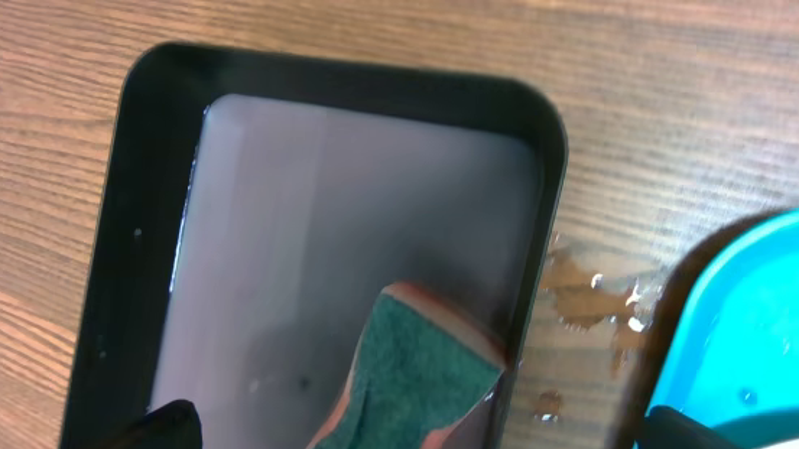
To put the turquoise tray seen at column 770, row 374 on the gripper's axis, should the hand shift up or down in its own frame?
Down
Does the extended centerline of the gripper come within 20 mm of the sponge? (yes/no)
No
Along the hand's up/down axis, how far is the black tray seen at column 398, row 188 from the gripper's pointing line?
Up by 10 mm
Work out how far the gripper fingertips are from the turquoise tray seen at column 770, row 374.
About 141 mm
